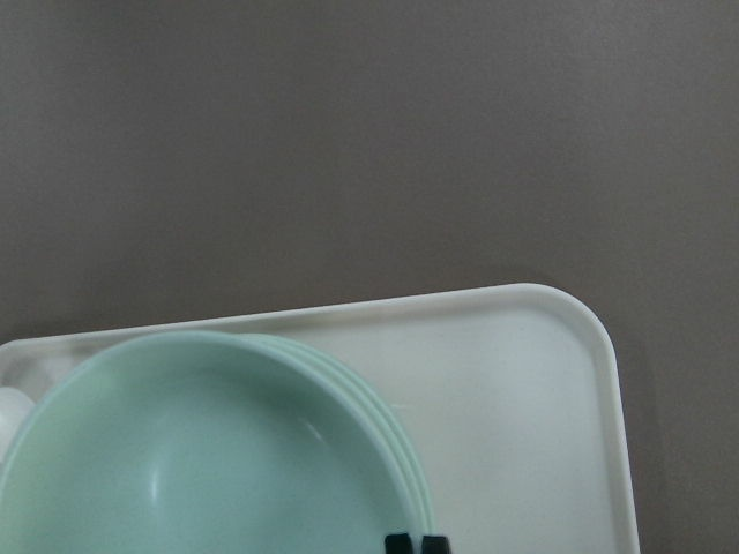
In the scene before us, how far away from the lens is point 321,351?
0.241 metres

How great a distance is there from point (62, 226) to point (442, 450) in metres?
0.218

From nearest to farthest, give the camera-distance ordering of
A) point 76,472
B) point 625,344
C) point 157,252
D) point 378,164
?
point 76,472
point 625,344
point 378,164
point 157,252

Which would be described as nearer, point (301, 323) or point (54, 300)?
point (301, 323)

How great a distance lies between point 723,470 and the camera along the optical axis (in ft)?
0.698

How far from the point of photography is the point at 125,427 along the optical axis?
20.6 cm

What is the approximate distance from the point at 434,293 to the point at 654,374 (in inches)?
3.75

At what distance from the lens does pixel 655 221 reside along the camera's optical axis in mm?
219

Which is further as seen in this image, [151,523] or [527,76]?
[527,76]

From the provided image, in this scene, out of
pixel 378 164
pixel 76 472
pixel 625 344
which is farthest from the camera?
pixel 378 164

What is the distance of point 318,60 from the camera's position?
0.813 ft

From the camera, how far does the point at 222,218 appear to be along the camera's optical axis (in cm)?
25.6

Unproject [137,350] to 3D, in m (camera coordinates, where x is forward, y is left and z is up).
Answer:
(0.199, 0.087, -0.028)

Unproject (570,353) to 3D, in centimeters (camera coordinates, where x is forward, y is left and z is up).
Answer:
(22.2, -8.3, -3.3)

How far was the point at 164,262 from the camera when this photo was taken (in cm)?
26.1

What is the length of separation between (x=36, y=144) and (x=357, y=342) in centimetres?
19.7

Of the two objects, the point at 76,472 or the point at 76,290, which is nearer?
the point at 76,472

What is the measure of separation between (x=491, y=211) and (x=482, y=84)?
5.6cm

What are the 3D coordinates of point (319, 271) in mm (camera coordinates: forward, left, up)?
(246, 24, 2)

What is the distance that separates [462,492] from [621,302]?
105mm

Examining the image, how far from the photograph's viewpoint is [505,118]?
0.231m

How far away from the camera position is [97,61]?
0.886 feet

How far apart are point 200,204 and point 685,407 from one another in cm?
23.1
